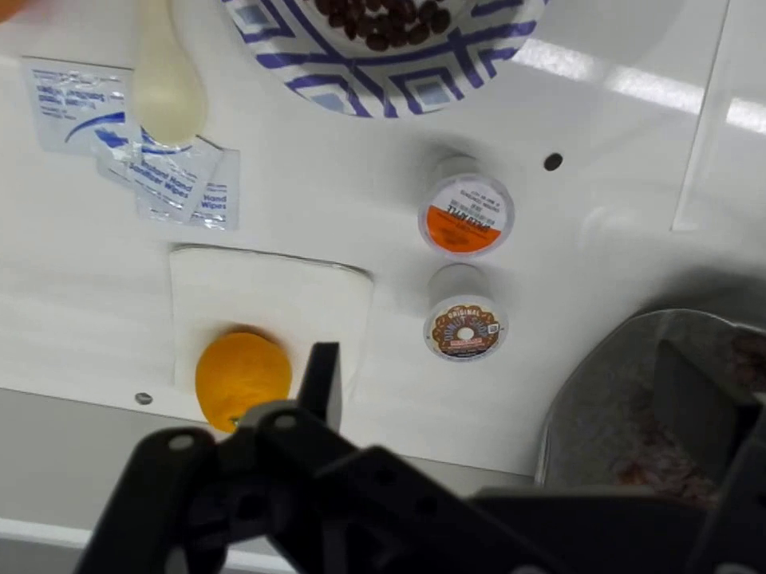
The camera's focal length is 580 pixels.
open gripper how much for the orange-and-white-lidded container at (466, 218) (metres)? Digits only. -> 0.05
